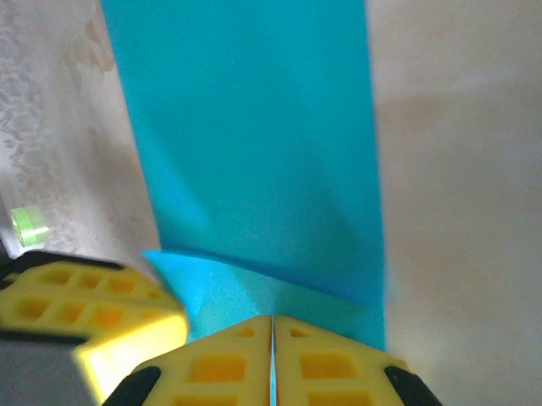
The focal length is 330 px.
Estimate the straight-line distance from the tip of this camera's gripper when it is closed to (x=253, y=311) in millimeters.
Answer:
12

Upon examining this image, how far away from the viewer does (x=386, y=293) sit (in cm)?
6.8

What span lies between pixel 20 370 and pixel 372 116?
0.121m

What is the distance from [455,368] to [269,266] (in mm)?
48

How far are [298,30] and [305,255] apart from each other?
0.050 m

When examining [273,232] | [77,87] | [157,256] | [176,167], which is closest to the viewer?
[273,232]

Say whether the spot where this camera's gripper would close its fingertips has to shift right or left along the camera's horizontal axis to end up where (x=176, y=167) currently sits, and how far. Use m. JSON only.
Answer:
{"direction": "left", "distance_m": 0.033}

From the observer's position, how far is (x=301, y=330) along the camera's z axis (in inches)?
3.17

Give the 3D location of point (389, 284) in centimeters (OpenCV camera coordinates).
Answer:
(2.4, 1.6, 6.7)

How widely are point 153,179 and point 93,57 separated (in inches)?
2.37

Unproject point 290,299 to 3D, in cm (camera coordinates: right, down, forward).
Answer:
(0.5, 2.5, 8.9)

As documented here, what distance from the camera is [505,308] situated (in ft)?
0.175

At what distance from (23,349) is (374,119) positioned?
0.378ft

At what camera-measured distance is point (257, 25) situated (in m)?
0.073

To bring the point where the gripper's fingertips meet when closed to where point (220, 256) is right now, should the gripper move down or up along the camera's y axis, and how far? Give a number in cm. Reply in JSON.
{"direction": "up", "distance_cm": 1.9}

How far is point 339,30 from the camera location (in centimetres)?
6.0

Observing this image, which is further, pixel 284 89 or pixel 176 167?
pixel 176 167

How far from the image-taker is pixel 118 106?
134mm

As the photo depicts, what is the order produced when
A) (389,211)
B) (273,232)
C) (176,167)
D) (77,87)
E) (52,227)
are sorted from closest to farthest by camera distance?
(389,211), (273,232), (176,167), (77,87), (52,227)

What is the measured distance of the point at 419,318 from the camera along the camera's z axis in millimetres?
65

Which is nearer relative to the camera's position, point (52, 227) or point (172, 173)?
point (172, 173)

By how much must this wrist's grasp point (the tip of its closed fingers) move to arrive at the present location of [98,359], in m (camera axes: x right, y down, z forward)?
(-0.055, 0.013, 0.011)

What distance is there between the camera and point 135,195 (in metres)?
0.146

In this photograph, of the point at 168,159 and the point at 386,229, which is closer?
the point at 386,229

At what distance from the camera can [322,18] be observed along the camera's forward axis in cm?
6.2

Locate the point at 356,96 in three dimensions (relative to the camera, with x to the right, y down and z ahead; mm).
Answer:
(16, -20, 61)

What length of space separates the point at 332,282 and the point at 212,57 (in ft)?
0.210
